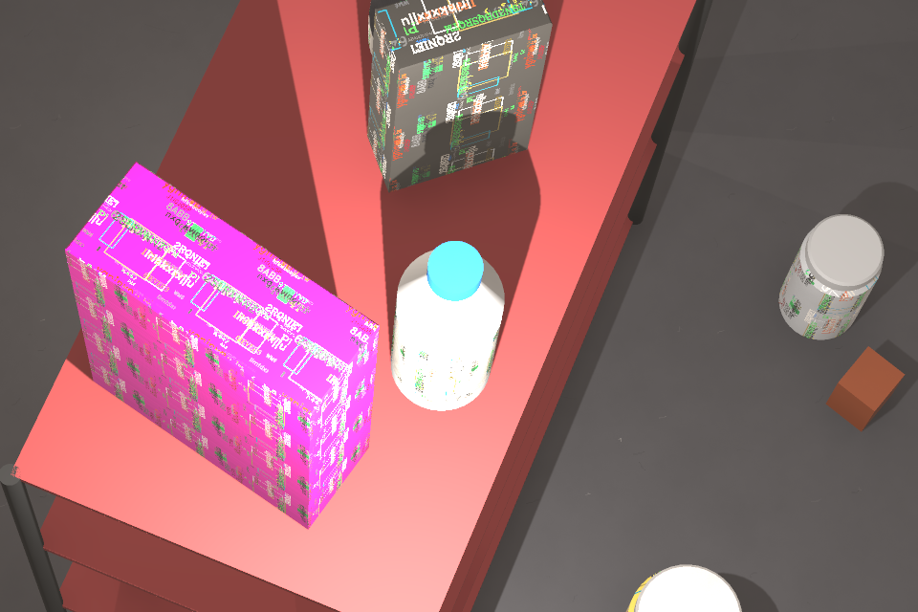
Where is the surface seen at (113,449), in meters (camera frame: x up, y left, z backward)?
(-0.084, 0.201, -1.627)

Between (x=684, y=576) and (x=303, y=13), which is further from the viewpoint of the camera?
(x=684, y=576)

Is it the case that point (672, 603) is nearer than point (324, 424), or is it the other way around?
point (324, 424)

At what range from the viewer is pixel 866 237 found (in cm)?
207.5

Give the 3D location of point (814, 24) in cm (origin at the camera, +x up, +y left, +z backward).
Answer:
(22.8, -28.8, -226.9)

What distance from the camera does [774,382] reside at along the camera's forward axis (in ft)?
7.10

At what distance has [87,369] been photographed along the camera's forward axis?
1.64 metres

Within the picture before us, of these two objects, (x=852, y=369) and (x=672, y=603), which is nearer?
(x=672, y=603)

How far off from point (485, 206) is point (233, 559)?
26.5 centimetres

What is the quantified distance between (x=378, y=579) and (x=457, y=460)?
3.37 inches

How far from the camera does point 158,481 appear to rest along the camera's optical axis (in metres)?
1.62

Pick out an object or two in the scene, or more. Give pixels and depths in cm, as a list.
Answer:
- box (453,84): 156.8 cm
- jar (831,276): 206.3 cm

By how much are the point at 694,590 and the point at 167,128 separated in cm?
57.4

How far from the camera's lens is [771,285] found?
219.0cm

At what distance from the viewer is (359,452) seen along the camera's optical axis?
1614 mm

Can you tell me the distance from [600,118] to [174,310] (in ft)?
1.27

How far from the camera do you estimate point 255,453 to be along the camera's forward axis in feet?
5.07

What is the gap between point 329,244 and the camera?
167.7cm
